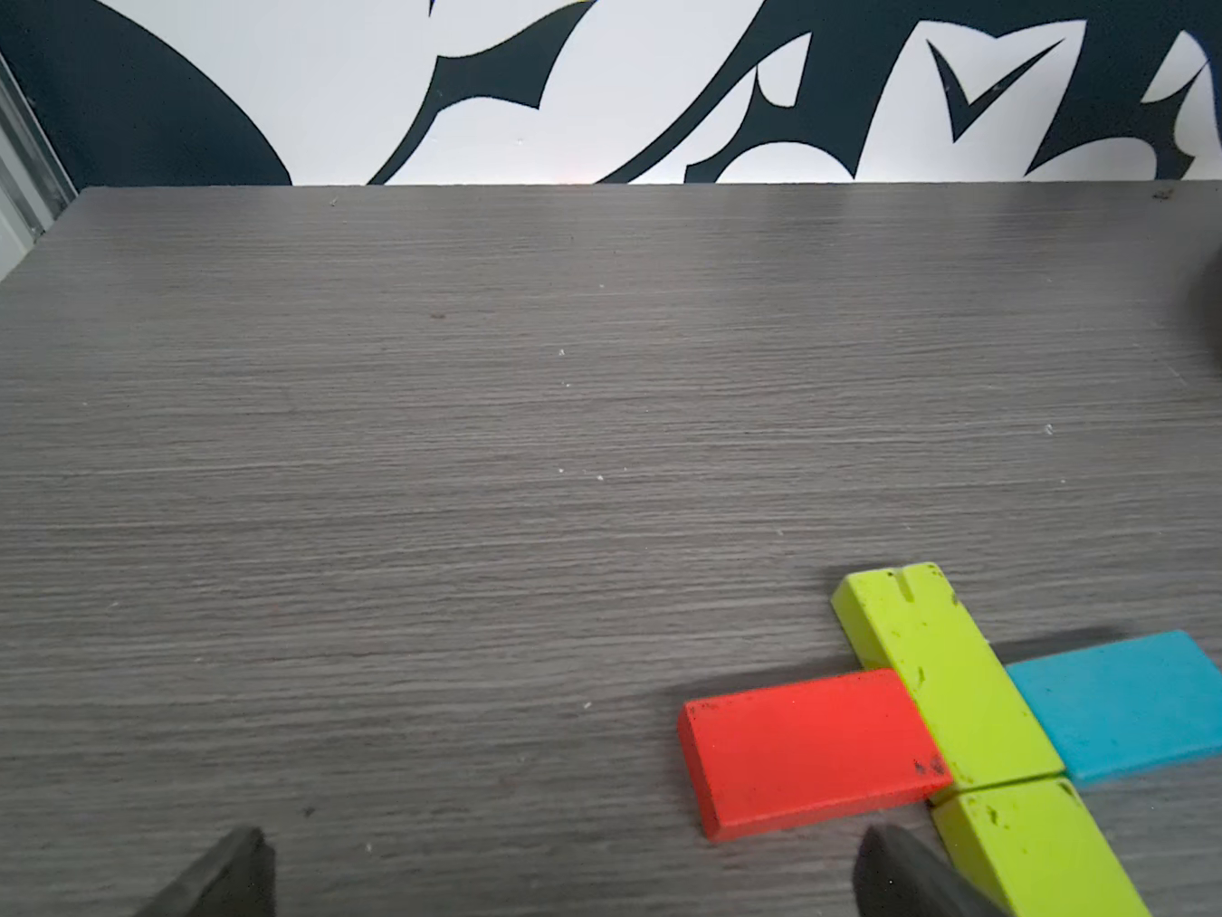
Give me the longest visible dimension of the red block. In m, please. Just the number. 0.065
